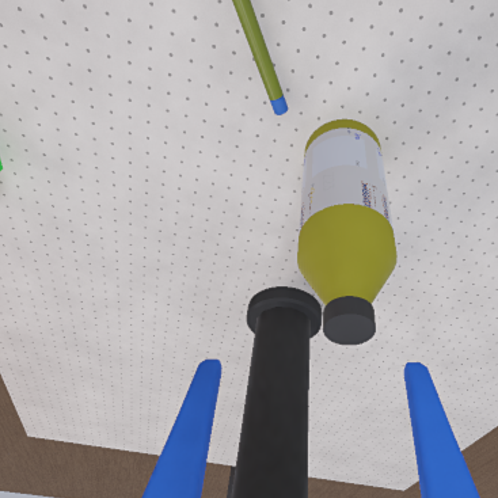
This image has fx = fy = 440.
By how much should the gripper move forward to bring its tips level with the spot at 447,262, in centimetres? 25.8 cm
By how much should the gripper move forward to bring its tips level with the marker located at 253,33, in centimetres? 25.4 cm
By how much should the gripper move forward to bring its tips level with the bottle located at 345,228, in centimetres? 13.1 cm
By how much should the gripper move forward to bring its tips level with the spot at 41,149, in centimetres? 26.6 cm
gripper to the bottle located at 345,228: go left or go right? right
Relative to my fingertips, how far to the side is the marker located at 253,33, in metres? 0.043 m to the left
